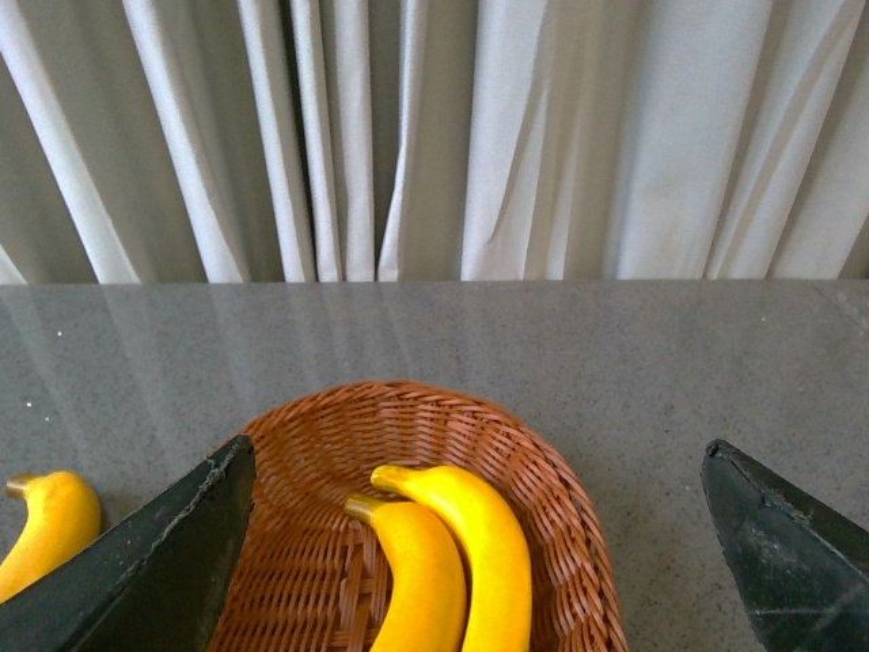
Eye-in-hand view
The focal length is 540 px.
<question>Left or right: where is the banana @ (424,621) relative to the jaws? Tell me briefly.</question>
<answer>left</answer>
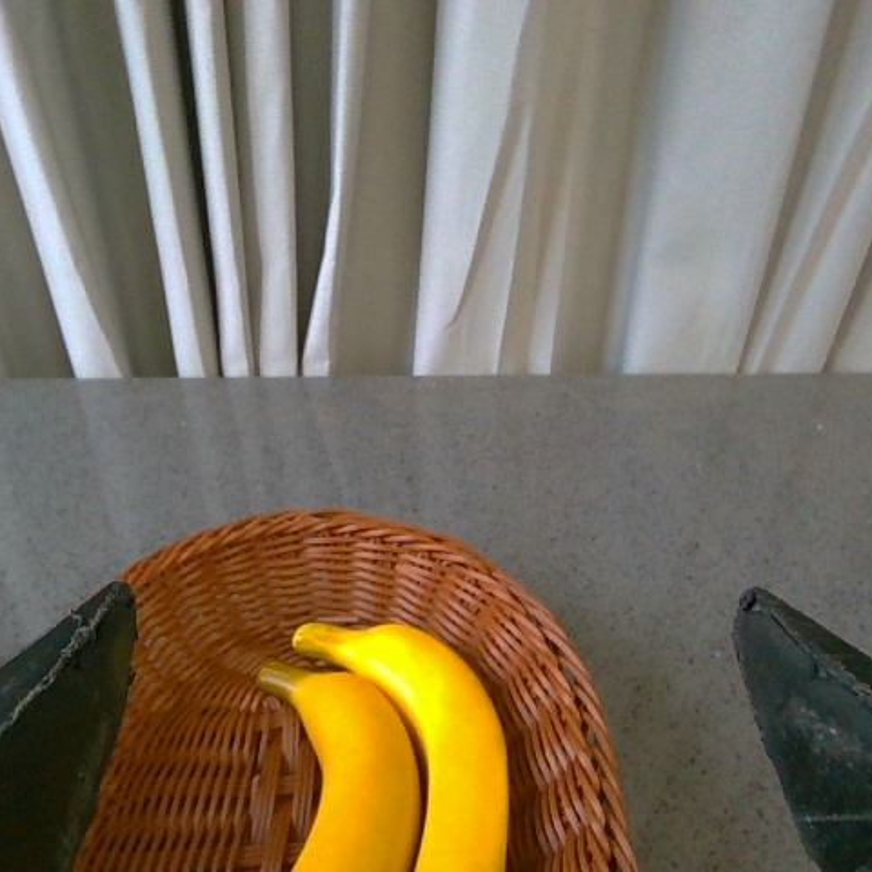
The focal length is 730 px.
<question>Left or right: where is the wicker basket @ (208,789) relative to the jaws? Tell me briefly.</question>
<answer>left</answer>
